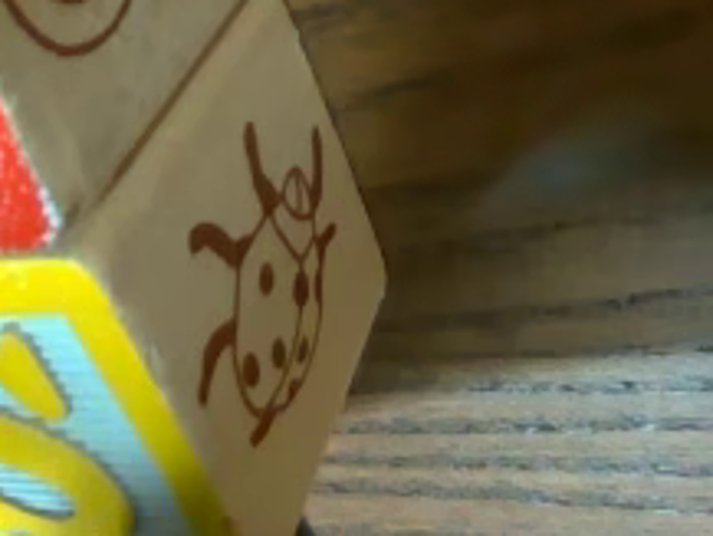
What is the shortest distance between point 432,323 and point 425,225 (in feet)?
0.035

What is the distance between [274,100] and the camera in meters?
0.074

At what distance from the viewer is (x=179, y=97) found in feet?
0.212

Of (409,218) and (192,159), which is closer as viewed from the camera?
(192,159)

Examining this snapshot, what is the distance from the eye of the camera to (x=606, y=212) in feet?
0.269

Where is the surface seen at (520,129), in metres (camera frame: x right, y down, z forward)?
(0.012, -0.010, 0.079)

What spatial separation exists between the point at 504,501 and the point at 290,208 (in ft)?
0.150

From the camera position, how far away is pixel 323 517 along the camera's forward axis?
0.390 feet

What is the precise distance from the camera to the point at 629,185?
80 millimetres

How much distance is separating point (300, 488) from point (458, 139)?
28mm

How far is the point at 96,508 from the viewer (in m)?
0.070

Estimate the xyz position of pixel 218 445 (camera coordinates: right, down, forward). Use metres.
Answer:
(-0.009, 0.011, 0.066)

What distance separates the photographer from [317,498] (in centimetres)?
11.7

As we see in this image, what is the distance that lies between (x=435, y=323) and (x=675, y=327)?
0.019m

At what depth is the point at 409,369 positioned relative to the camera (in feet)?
0.326

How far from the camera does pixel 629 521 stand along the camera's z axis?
105mm

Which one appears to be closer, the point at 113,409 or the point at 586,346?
the point at 113,409

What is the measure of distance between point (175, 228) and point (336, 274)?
0.88 inches

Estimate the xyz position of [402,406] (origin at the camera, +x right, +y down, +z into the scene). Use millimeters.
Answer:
(4, 13, 103)
